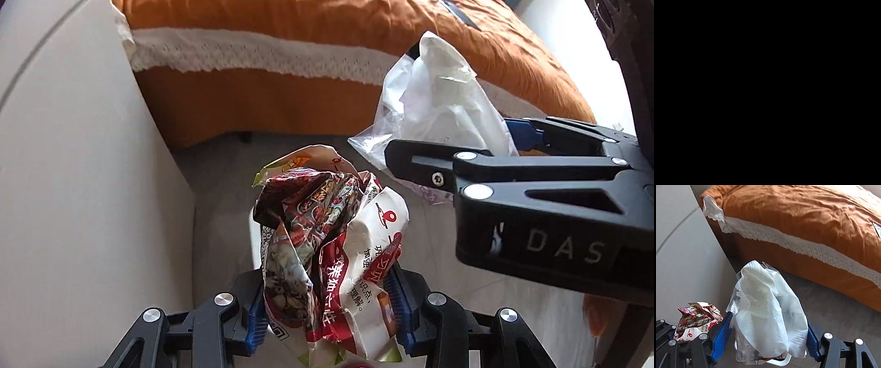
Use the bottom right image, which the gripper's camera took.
I'd like to know which is nearer the camera: the surface at <750, 234> or the orange cover near <812, 211>. -> the orange cover near <812, 211>
Work out how far the surface at <699, 292> is from the camera's viewpoint. (in cm) -> 34.7 cm
What's the z-distance of the surface at <676, 245> from the camera (cm)? -> 21.0 cm
I'd like the distance from the camera to the surface at <828, 230>. (in cm) -> 33.2 cm
Is the surface at <733, 362> more distant from the camera than 120 cm? -> no
Find the depth of the surface at <758, 328>. (in cm) -> 7.9 cm
Depth to the surface at <723, 268>, please. (in cm) -> 44.6 cm
Can you estimate how far the orange cover near <812, 211> is from the surface at <758, 328> (cm)? -> 42.5 cm
